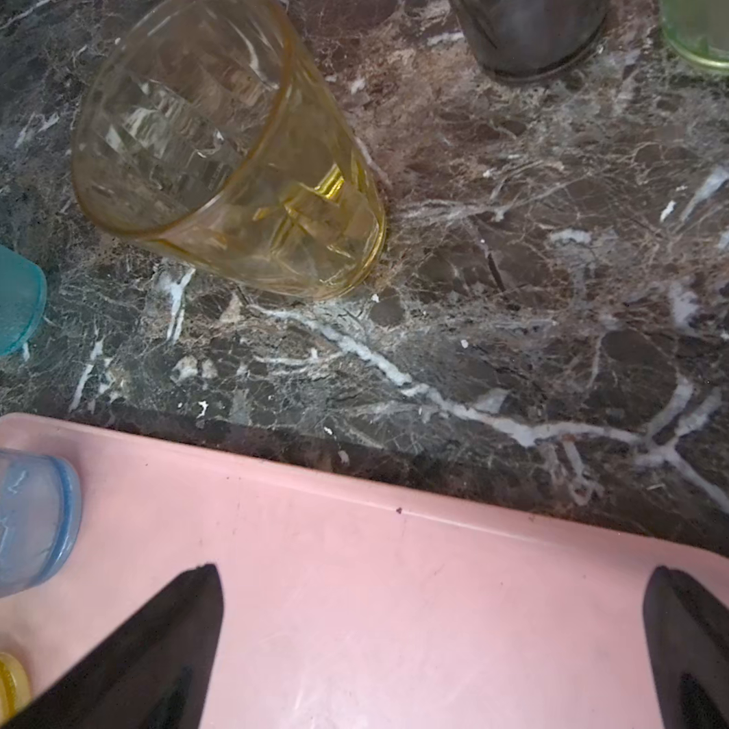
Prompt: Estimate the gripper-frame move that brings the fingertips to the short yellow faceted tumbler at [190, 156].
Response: 3.6 in to the left, then 2.5 in up, then 5.1 in forward

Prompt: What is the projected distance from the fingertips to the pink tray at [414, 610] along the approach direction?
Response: 1.8 in

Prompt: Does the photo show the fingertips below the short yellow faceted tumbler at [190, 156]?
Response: yes

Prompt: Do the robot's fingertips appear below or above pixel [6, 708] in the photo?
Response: above

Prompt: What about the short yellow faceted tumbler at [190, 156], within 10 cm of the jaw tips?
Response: no

